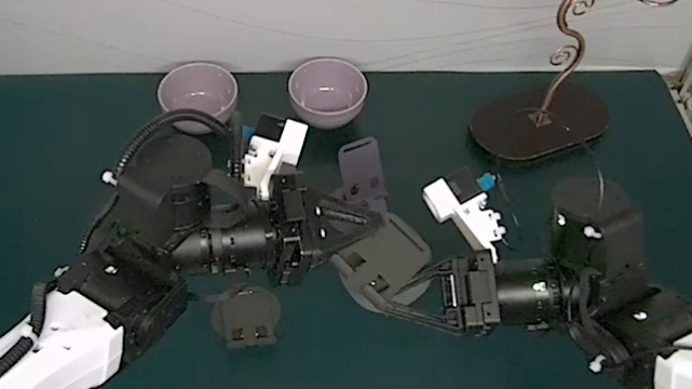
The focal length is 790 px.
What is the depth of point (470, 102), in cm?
115.3
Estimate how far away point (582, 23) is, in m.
1.025
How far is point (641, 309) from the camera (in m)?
0.628
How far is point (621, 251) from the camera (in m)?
0.622
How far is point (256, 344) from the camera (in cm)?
95.1
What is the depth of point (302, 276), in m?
0.687
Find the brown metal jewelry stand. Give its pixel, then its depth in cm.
(538, 124), 116.8 cm
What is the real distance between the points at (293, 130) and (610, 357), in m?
0.323
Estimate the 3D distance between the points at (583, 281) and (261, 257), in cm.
25.9
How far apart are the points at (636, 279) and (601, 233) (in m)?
0.064
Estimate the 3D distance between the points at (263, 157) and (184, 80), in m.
0.475
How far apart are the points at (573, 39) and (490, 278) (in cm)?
52.5
